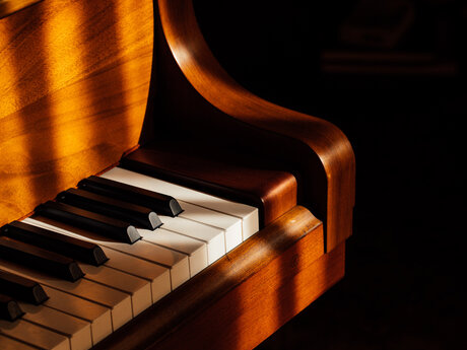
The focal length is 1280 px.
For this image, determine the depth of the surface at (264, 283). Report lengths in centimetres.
100.1 cm
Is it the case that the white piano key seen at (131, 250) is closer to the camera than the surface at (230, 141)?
yes
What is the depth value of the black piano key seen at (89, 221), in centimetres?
96.3 cm
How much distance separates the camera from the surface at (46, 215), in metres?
0.979 m
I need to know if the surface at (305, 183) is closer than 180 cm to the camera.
yes
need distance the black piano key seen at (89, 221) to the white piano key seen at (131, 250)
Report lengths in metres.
0.048 m
